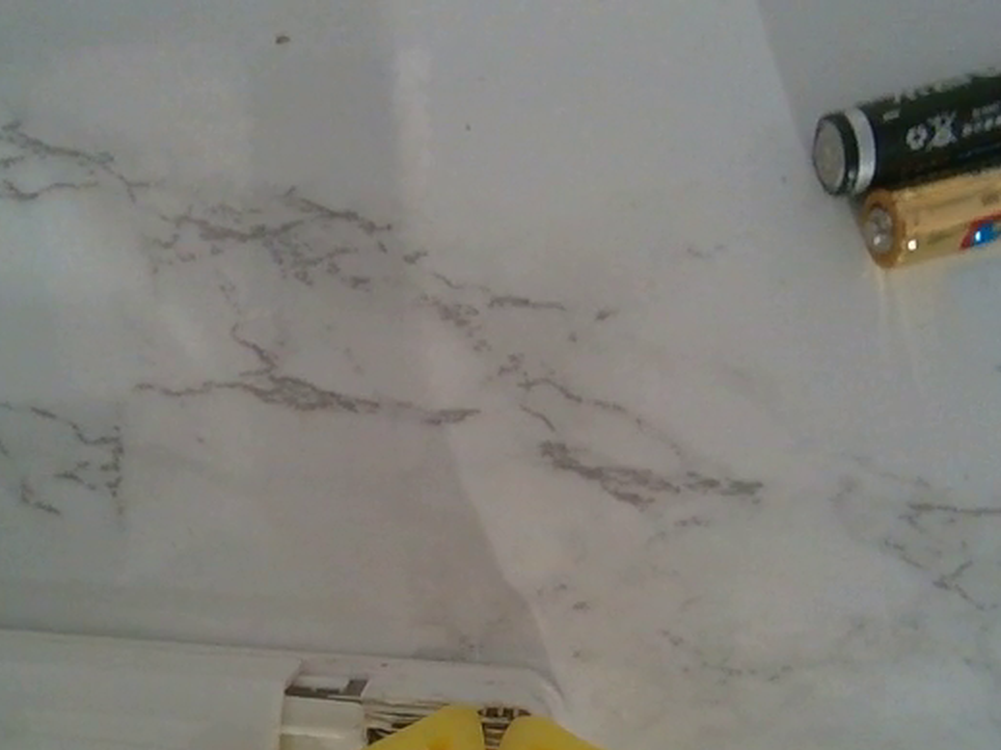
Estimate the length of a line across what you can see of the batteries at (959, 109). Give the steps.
Physical size ≈ 1.0 cm
Endpoints: (951, 80), (974, 165)
Size in the image = √((974 − 951)² + (165 − 80)²) = 88 px
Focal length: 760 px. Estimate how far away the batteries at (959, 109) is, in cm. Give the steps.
Depth = focal length × physical size ÷ size in the image = 760 × 1.0 ÷ 88 = 8.6 cm
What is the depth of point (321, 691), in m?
0.095
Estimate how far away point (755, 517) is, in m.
0.101
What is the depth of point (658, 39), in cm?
9.8
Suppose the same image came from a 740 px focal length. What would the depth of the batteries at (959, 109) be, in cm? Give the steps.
Depth = focal length × physical size ÷ size in the image = 740 × 1.0 ÷ 88 = 8.4 cm
